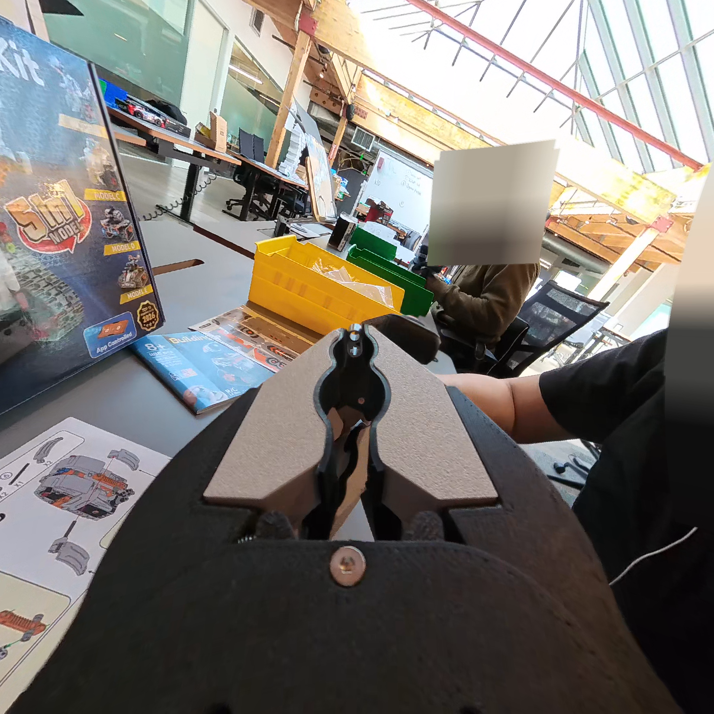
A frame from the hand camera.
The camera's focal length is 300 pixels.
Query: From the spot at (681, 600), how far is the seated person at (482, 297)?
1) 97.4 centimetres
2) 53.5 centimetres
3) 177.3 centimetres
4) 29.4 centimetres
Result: 1
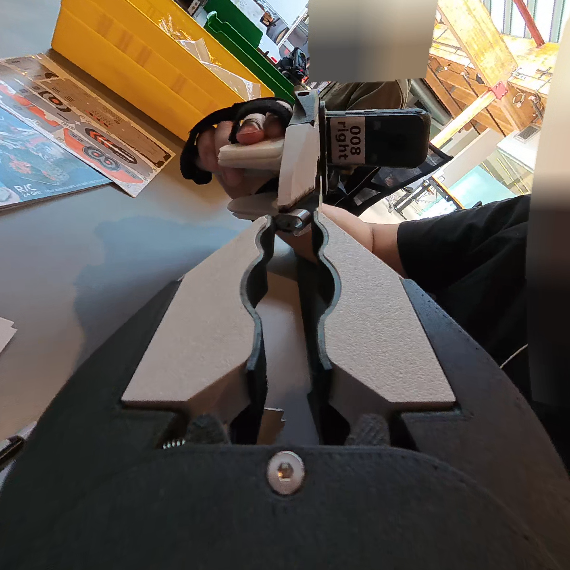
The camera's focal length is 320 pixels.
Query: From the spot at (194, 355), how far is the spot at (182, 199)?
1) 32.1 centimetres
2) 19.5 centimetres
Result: 1
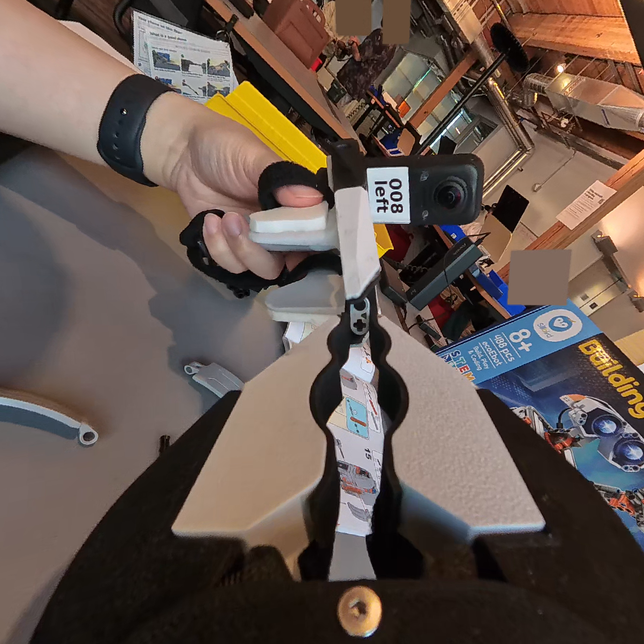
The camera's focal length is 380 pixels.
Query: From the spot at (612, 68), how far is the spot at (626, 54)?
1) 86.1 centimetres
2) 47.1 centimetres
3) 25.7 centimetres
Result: 1
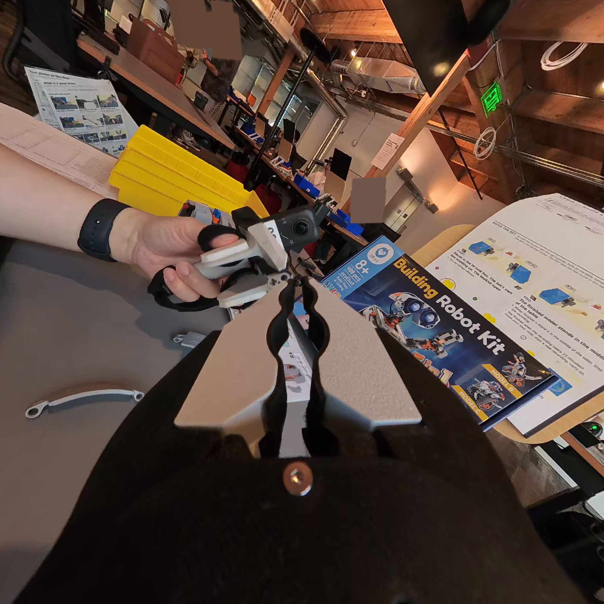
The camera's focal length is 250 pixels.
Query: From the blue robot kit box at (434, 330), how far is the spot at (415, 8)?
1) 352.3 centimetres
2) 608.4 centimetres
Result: 1
